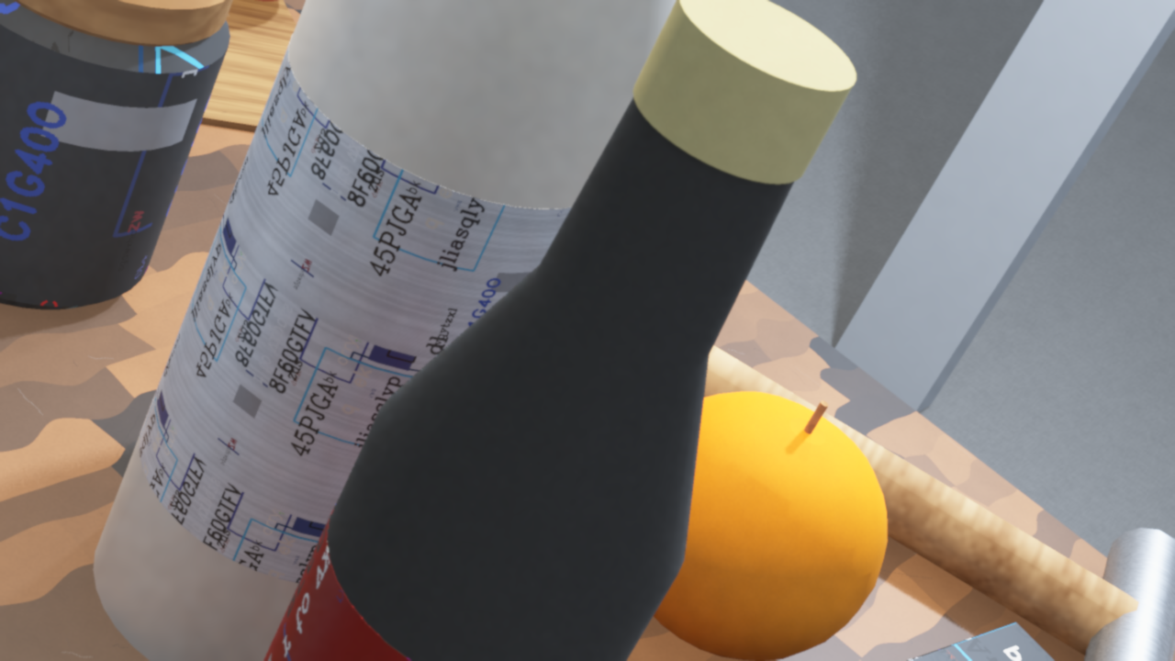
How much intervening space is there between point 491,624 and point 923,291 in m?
1.76

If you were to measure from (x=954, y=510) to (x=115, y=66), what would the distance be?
304mm

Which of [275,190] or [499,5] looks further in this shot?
[275,190]

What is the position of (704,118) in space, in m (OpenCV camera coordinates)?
(0.017, -0.031, 0.283)

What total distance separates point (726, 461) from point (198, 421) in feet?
0.50

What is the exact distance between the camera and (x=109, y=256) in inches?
21.41

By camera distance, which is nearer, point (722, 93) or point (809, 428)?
point (722, 93)

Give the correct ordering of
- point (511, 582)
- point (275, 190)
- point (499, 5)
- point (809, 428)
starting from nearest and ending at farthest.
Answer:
point (511, 582) → point (499, 5) → point (275, 190) → point (809, 428)

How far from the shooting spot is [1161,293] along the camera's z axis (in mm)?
2685

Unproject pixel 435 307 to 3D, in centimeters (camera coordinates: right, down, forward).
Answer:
(-3.2, -0.5, 40.1)

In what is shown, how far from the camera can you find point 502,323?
313 mm

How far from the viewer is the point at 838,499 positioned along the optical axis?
1.697 ft

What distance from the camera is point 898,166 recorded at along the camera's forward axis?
2656mm

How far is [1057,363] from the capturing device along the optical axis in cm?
234.9

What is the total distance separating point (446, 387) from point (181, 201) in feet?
1.10

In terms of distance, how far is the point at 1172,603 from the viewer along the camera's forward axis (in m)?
0.64

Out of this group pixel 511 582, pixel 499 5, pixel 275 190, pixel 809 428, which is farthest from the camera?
pixel 809 428

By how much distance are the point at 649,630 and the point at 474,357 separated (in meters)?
0.25

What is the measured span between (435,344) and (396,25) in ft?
0.24

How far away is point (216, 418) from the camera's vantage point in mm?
425

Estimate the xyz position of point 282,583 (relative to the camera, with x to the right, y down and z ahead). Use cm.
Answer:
(-7.0, 5.8, 44.0)

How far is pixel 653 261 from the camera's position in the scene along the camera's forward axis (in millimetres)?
295
